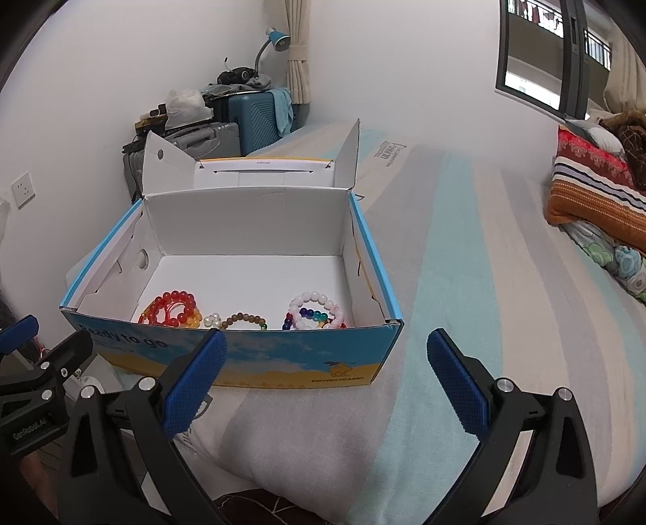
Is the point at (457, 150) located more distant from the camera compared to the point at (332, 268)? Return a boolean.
True
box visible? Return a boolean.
True
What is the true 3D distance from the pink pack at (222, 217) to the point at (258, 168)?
I can't answer that: there isn't a pink pack in the photo.
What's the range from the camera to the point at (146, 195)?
Approximately 30.4cm
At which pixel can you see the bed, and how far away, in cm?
(464, 283), 38.7cm
